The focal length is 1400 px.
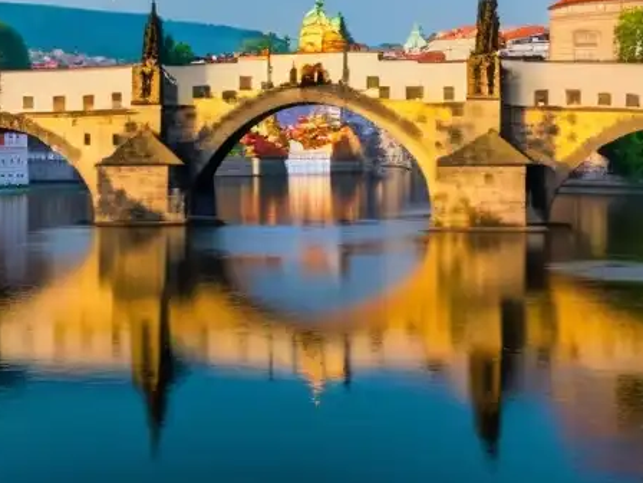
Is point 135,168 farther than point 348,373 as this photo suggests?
Yes

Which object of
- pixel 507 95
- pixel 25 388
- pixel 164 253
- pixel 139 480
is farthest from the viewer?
pixel 507 95

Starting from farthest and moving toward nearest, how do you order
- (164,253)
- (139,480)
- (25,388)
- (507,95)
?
(507,95), (164,253), (25,388), (139,480)

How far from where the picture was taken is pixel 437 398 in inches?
1009

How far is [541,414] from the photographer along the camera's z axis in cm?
2427

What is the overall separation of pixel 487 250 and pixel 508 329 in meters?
18.8

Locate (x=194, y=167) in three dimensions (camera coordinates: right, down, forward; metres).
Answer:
(-6.04, -3.51, 66.41)

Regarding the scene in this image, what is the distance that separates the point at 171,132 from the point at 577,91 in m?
18.9

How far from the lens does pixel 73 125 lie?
6722 cm

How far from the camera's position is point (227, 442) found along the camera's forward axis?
73.6 feet

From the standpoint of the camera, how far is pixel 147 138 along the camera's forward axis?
64577 mm

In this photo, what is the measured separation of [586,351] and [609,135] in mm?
31630

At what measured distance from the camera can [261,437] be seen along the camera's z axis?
2268 centimetres

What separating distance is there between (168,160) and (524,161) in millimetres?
16061

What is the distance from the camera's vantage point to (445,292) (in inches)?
1595

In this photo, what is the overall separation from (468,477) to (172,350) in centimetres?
1176

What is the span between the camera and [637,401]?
25255 mm

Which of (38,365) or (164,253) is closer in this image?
(38,365)

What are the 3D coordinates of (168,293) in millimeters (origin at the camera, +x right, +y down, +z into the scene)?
(-4399, 1507, 40299)

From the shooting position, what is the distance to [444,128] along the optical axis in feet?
203

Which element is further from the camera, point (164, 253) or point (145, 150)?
point (145, 150)

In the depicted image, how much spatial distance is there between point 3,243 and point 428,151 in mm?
18988

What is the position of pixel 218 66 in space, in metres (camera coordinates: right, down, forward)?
(-4.86, -8.26, 65.94)
